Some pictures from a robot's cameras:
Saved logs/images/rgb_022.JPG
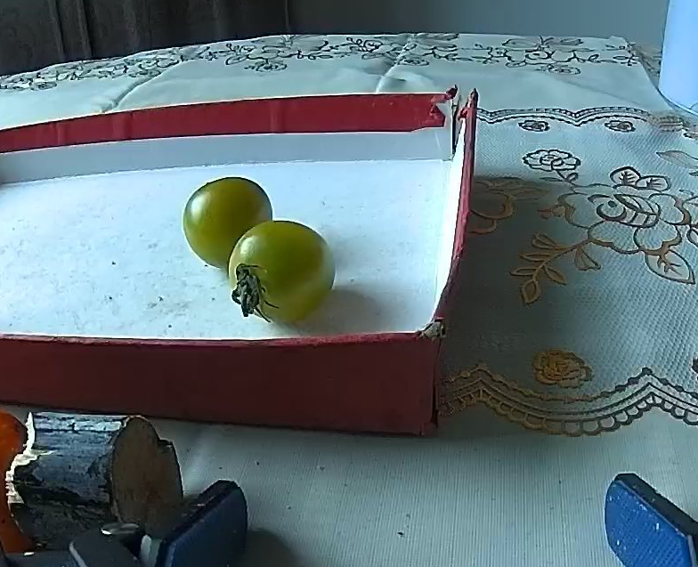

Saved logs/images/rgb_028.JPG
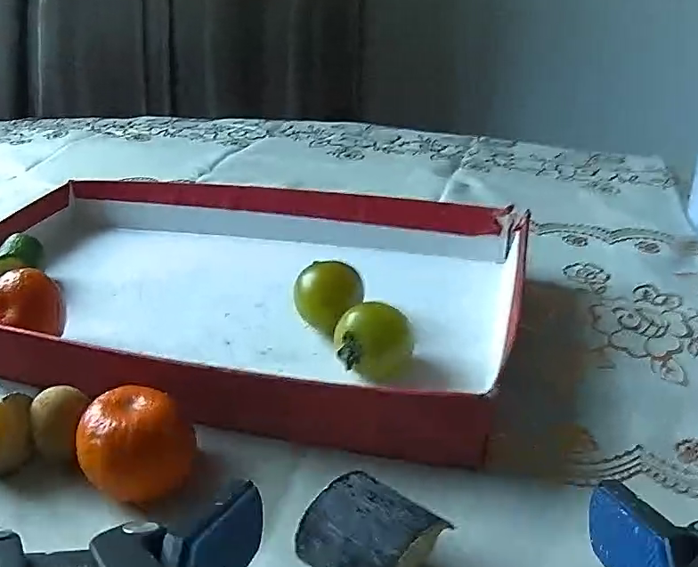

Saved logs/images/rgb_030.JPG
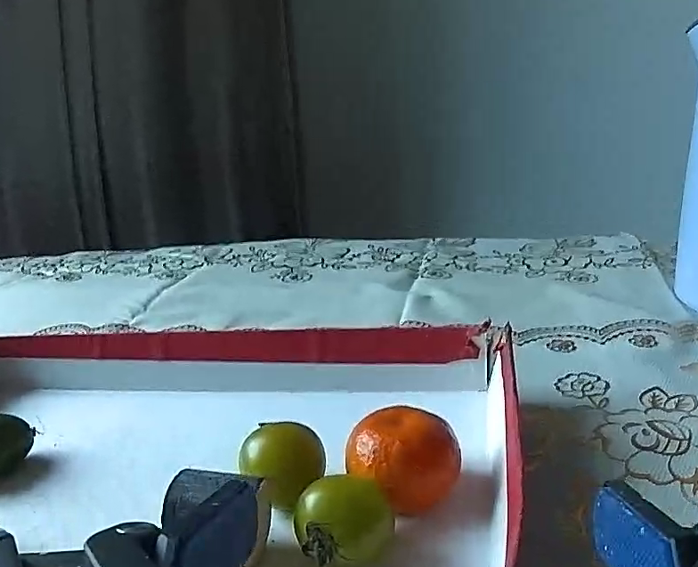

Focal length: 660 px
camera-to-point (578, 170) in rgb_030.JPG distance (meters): 1.11
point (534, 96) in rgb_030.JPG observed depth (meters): 1.11
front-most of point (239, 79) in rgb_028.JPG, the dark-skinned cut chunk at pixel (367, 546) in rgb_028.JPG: dark-skinned cut chunk at pixel (367, 546) in rgb_028.JPG
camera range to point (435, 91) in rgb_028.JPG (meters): 1.33
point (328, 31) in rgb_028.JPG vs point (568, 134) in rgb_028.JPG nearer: point (568, 134) in rgb_028.JPG
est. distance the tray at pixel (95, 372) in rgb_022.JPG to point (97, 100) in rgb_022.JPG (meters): 0.40
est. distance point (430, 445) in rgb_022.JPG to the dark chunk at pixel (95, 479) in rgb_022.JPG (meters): 0.09
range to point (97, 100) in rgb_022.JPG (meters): 0.51
